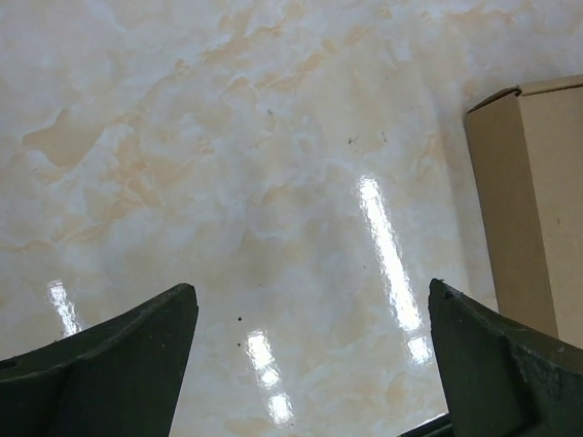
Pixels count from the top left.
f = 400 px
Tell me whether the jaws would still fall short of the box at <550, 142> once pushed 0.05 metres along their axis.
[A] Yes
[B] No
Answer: A
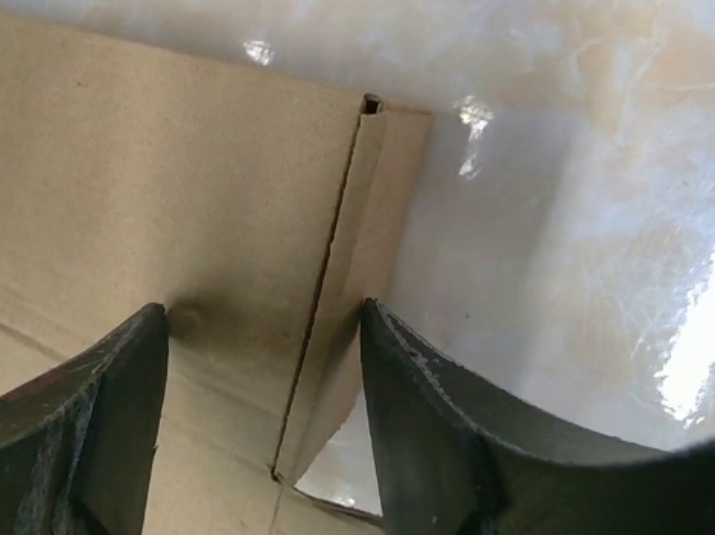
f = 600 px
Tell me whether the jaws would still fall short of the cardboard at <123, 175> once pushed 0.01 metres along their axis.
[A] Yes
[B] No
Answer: A
